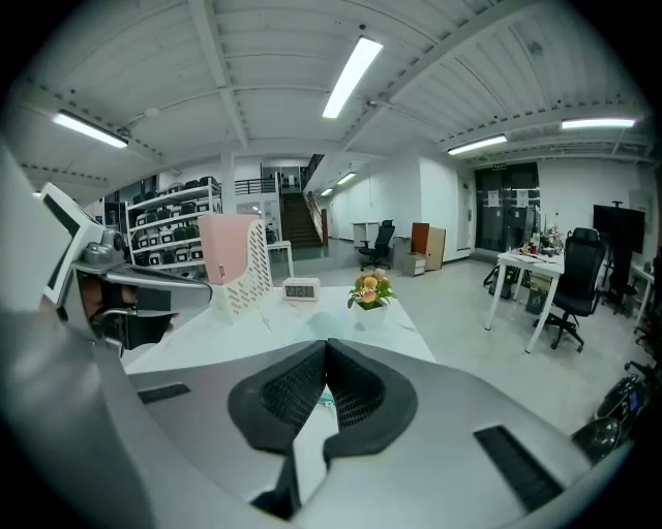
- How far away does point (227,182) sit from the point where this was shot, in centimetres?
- Approximately 255 cm.
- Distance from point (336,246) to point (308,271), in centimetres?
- Just about 220 cm.
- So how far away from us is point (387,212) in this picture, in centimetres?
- About 366 cm.
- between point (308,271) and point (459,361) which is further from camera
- I'd go with point (308,271).
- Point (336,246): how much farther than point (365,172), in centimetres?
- Point (336,246) is farther by 112 cm.
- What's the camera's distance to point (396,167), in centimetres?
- Its depth is about 314 cm.
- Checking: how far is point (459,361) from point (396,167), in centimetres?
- 377 cm
